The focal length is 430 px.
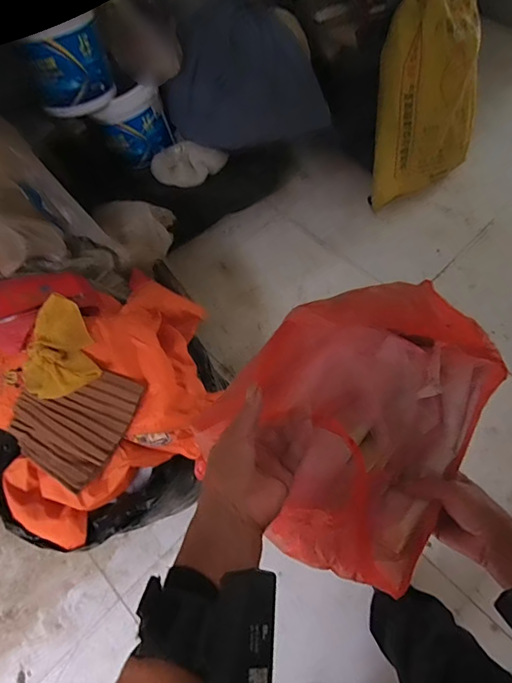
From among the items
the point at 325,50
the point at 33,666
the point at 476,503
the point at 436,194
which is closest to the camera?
the point at 476,503

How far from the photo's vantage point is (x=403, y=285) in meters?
0.49

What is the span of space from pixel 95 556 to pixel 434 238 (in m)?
1.38

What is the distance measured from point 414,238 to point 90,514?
4.099 ft

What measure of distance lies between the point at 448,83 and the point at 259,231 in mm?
718

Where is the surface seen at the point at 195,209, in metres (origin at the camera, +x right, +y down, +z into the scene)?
(-0.198, -0.432, 1.410)

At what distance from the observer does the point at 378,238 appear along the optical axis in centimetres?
148.0

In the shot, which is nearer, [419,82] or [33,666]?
[33,666]

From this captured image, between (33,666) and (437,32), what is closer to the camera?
(33,666)

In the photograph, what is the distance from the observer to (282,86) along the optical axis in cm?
127.5

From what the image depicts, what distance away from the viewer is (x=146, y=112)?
126.2 cm

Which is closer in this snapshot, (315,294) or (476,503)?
(476,503)

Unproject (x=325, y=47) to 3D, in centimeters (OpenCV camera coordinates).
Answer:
(22.1, -93.0, 134.6)

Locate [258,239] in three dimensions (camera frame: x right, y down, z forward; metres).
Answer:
(0.009, -0.353, 1.491)

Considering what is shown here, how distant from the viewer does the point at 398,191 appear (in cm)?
146.8

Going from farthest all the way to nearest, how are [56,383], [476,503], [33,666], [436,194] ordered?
1. [436,194]
2. [33,666]
3. [56,383]
4. [476,503]

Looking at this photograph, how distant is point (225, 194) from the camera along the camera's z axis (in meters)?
1.45

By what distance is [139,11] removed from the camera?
1.10 meters

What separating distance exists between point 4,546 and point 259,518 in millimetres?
1053

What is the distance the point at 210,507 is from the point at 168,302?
797 millimetres

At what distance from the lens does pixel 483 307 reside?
1329 millimetres

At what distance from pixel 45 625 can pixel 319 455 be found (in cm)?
93.3

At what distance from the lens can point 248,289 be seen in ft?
4.69
